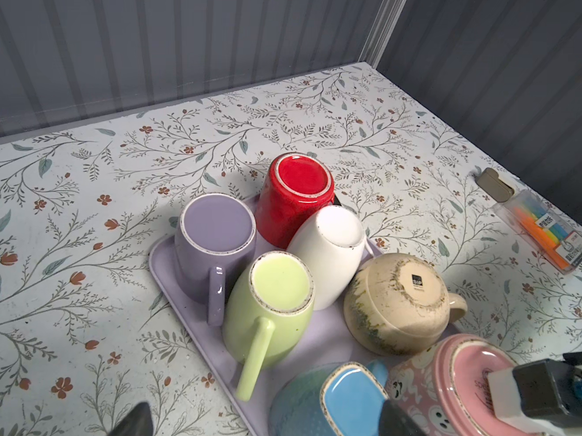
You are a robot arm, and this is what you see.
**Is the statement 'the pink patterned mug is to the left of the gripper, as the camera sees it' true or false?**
False.

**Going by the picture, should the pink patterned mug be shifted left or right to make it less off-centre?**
Left.

